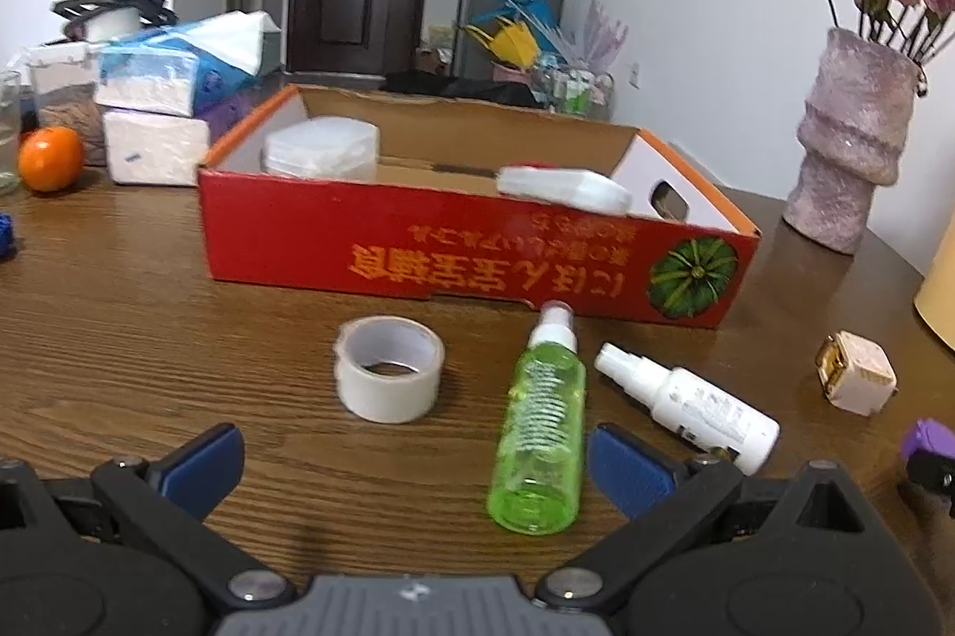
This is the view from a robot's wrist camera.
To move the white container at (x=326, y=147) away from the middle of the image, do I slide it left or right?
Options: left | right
left
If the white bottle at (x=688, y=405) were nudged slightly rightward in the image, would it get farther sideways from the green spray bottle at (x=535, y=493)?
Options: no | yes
yes
